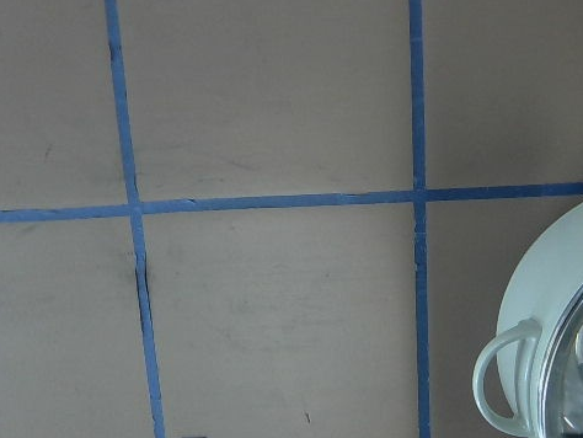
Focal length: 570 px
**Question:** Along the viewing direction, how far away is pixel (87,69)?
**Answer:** 0.485 m.

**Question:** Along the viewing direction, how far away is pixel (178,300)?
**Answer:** 0.503 m.

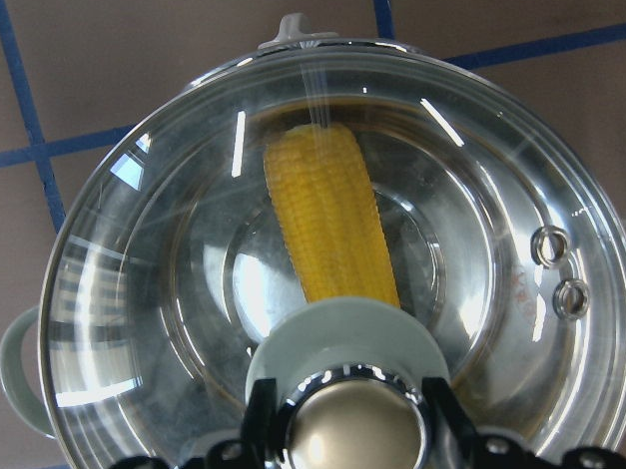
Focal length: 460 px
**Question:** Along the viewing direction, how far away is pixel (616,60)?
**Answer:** 0.294 m.

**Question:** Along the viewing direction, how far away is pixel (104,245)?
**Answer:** 0.193 m.

